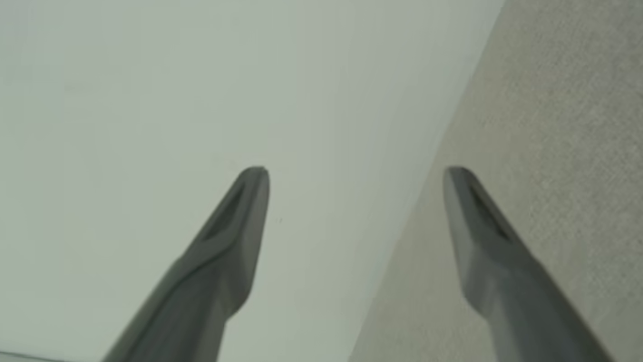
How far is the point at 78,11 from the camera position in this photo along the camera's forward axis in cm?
61.5

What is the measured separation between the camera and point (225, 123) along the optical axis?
70.3 centimetres

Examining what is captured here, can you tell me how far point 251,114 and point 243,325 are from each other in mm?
554

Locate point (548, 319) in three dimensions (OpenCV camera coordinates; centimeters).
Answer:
(3.5, 2.2, 6.7)

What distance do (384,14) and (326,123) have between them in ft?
0.62

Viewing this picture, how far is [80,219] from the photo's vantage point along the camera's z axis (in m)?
0.87

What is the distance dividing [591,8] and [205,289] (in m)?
0.25

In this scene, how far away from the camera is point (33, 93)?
2.323 feet

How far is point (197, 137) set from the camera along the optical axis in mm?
724

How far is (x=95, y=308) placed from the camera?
104.0cm

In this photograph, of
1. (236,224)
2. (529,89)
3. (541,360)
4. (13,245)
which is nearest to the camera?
(541,360)

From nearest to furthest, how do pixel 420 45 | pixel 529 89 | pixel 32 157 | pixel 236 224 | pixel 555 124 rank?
pixel 236 224, pixel 555 124, pixel 529 89, pixel 420 45, pixel 32 157

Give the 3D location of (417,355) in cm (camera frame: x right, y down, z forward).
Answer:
(8.4, 15.2, 39.0)

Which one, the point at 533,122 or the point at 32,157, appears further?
the point at 32,157

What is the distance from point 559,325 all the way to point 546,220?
0.19 meters

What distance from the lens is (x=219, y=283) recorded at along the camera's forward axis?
83 millimetres

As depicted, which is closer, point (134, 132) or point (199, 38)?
point (199, 38)

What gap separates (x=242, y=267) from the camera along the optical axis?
0.292ft

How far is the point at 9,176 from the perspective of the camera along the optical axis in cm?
81.8

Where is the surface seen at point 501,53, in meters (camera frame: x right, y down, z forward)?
(0.147, -0.105, 0.346)

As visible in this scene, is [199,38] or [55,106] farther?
[55,106]

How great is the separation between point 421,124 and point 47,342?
1075 millimetres

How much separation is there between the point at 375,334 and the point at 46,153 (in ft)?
2.05
